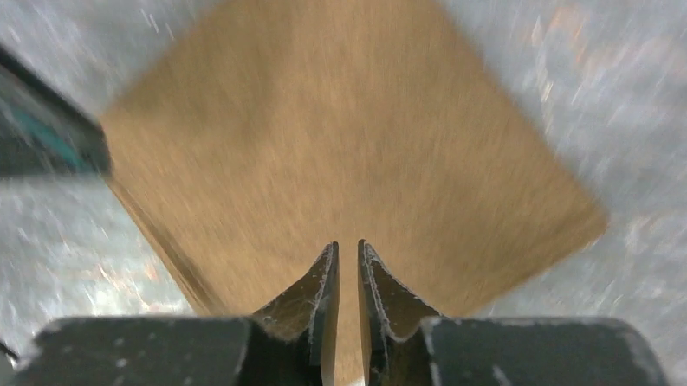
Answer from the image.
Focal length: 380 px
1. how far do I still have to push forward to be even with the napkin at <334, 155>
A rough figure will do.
approx. 4 in
